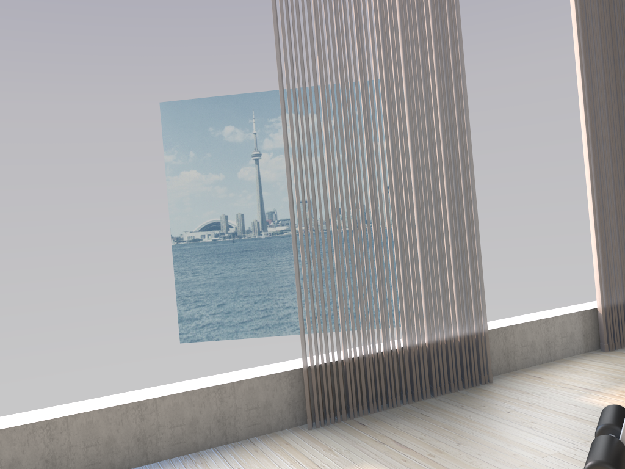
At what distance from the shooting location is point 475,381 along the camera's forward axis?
2.85 m

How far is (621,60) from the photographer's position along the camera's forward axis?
11.5ft

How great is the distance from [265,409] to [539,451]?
1134 mm

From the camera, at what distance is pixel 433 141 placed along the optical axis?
2.82 metres

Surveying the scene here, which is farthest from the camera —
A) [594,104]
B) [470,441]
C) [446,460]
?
[594,104]

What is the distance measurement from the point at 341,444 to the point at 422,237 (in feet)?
3.56

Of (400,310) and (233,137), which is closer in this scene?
(400,310)

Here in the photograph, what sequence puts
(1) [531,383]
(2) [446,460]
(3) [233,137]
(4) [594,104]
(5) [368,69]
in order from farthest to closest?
1. (3) [233,137]
2. (4) [594,104]
3. (1) [531,383]
4. (5) [368,69]
5. (2) [446,460]

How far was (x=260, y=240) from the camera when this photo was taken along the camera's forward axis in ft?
107

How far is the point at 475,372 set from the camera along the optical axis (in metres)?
2.87

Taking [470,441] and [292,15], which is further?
[292,15]

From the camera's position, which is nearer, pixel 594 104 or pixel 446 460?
pixel 446 460

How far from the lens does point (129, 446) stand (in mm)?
2169

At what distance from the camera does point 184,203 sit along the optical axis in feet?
108

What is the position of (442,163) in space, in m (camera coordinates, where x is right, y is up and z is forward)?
(0.68, 0.37, 2.82)

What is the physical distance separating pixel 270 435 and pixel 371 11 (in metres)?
2.06

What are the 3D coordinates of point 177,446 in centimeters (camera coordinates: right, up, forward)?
(-56, -88, 225)

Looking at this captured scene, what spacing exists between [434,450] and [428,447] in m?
0.04

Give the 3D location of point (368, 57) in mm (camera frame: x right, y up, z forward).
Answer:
(274, 869, 2653)

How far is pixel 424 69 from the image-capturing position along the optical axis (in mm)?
2801

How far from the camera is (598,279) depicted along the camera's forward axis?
3338 millimetres

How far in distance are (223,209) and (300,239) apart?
101ft

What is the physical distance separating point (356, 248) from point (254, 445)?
3.24 feet
